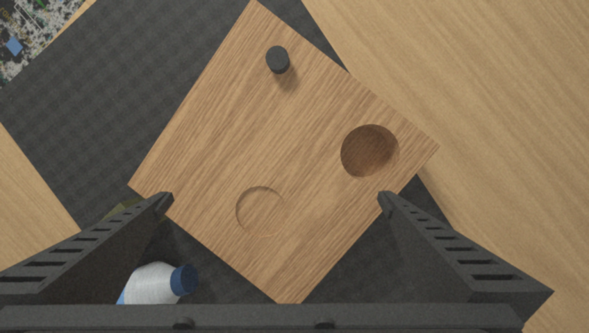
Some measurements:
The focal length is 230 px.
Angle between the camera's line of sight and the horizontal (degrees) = 82
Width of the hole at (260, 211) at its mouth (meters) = 0.049
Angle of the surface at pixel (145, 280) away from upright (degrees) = 33
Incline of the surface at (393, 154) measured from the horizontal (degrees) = 90
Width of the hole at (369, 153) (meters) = 0.050
